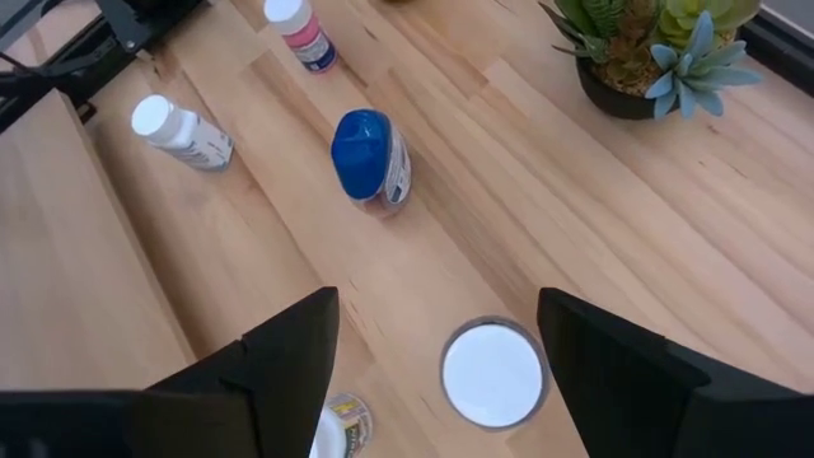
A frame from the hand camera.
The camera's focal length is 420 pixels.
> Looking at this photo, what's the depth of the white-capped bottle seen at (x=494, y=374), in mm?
Depth: 209 mm.
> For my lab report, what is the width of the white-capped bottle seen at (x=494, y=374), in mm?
Close to 55 mm.
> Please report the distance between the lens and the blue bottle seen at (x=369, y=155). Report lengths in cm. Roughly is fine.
29 cm, roughly.
